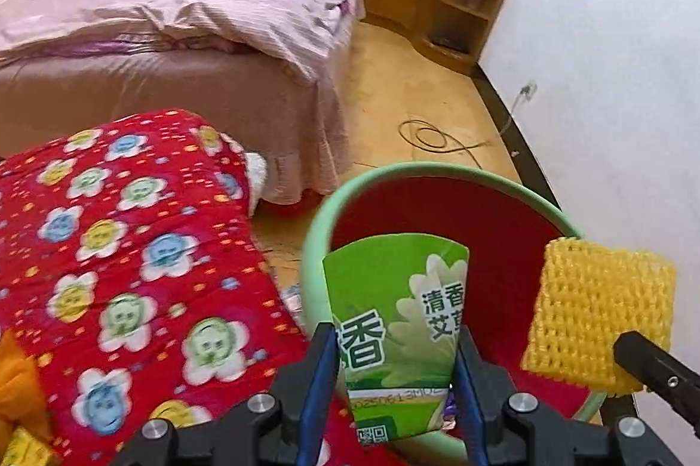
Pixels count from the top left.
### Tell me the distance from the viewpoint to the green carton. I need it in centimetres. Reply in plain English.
10.4 cm or so.

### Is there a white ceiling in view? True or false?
false

